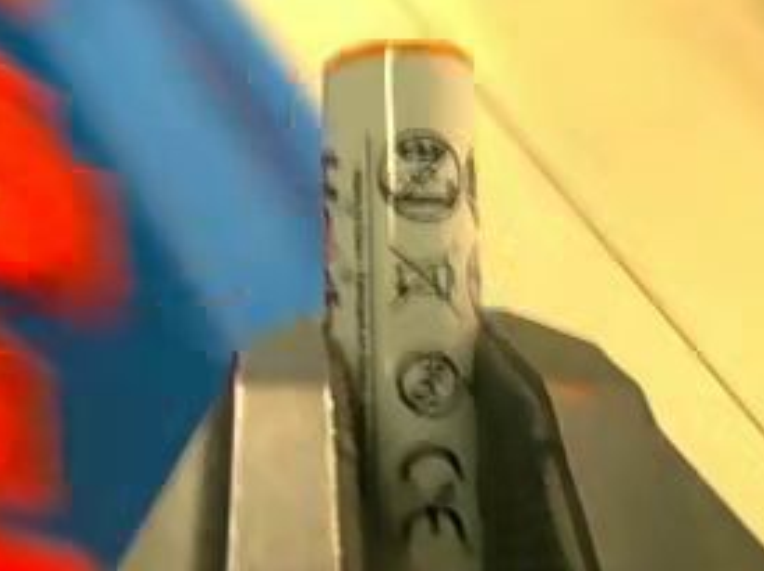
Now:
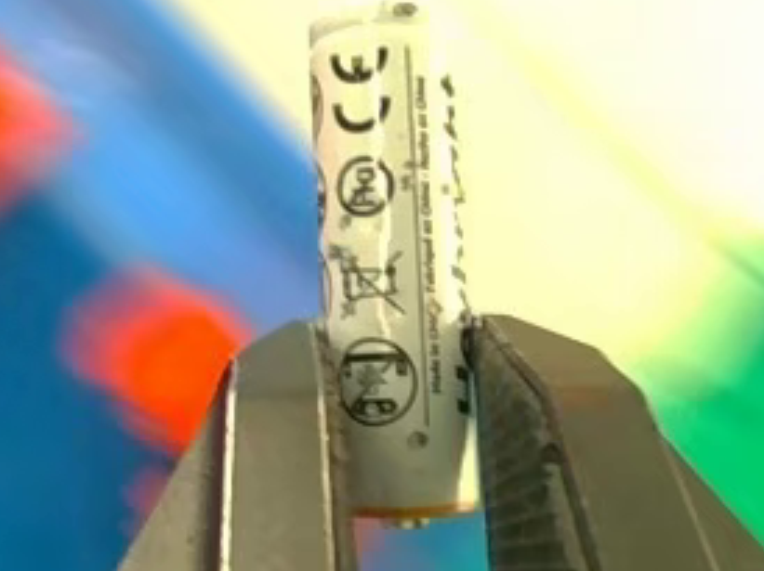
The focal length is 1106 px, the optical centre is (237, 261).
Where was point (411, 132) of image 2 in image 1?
moved
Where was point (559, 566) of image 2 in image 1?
on the gripper
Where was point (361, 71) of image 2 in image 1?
moved
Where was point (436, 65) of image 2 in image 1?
moved
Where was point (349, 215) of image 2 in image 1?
moved
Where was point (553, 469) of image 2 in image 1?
on the gripper
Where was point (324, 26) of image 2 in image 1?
moved
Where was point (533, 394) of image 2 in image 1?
on the gripper
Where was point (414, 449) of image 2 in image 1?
moved
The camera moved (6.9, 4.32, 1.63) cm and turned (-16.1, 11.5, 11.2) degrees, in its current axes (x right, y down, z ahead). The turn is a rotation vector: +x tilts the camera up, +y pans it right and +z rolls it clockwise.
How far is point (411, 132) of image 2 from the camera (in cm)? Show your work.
In image 1: it moved, so can't triangulate
Depth ~ 10.3 cm
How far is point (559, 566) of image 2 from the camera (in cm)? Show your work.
In image 1: it moves with the camera, so can't triangulate
Depth ~ 6.7 cm
